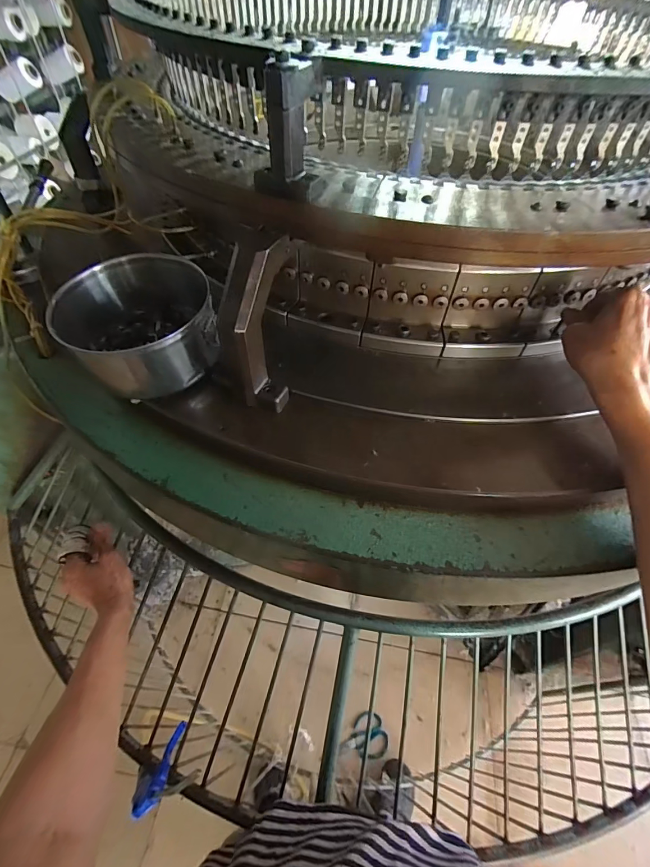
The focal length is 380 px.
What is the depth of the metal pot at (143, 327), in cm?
39.1
